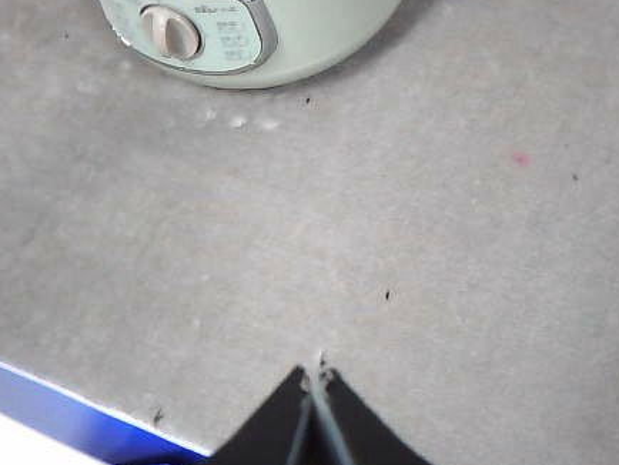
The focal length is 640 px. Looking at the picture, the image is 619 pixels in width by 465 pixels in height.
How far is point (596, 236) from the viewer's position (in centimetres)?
40.6

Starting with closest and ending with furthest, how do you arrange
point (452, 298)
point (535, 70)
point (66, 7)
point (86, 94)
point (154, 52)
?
point (452, 298) < point (154, 52) < point (535, 70) < point (86, 94) < point (66, 7)

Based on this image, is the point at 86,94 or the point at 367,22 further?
the point at 86,94

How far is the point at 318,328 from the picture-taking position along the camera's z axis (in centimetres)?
40.6

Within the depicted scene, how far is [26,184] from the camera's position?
479 millimetres

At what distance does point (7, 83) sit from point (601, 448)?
1.629ft

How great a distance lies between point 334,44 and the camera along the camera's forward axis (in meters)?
0.444

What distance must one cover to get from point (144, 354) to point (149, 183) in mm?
127

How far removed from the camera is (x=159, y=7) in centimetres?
39.5

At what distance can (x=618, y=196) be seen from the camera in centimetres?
41.5

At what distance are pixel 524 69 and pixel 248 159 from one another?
0.208 meters

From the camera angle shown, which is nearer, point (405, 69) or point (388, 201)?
point (388, 201)

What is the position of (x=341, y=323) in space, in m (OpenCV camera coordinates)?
(0.020, 0.058, 0.405)

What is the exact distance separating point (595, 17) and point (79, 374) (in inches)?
17.27

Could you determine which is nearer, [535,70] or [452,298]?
[452,298]

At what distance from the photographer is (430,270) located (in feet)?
1.351

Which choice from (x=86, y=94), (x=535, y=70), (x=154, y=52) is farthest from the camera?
(x=86, y=94)

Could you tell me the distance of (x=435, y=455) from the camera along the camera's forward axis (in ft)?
1.196

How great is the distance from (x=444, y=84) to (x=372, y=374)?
0.218 meters

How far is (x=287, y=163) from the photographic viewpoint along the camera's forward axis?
0.460 metres

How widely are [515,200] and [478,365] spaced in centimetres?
11.5

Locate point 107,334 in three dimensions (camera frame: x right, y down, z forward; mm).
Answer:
(-132, 67, 422)

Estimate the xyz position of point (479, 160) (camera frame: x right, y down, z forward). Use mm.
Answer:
(117, -49, 440)
